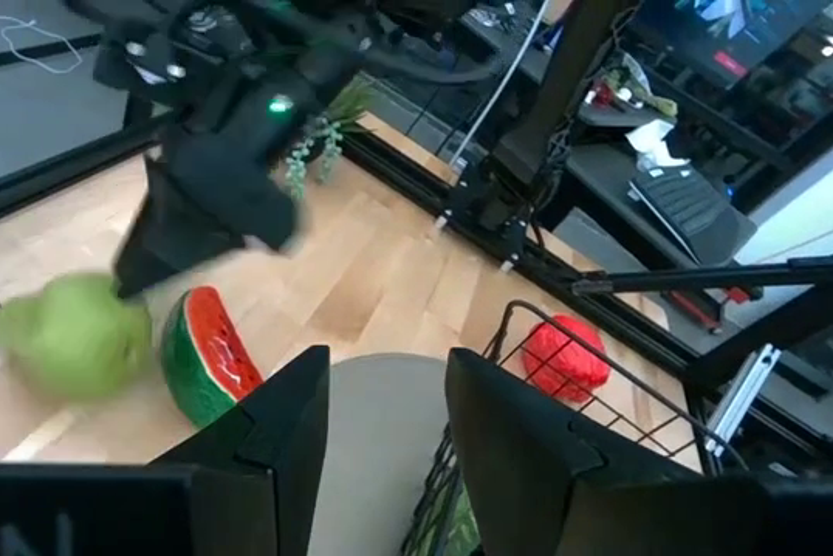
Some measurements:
Q: To have a horizontal scan of the image reach the pear near column 78, row 332 before the watermelon slice near column 205, row 355, should it begin at the left or right edge?
A: left
Q: Viewing the camera frame through a mirror by mistake, on which side of the gripper would the watermelon slice near column 205, row 355 seem to be, right or left?
A: right
Q: With pixel x growing to the right, is the pear near column 78, row 332's x-coordinate larger or smaller than the gripper's in the camera image?
A: smaller
